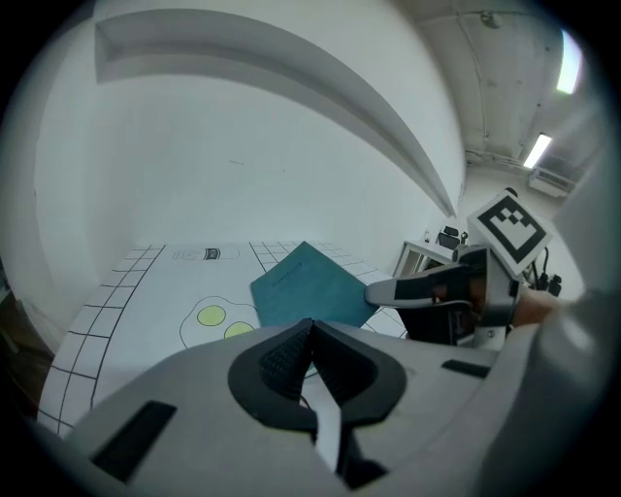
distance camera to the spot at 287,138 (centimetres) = 47.3
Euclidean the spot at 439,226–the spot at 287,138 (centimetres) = 315.2
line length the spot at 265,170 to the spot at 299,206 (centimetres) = 20.0
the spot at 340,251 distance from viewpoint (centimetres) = 62.8
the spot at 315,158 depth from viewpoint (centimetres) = 56.4
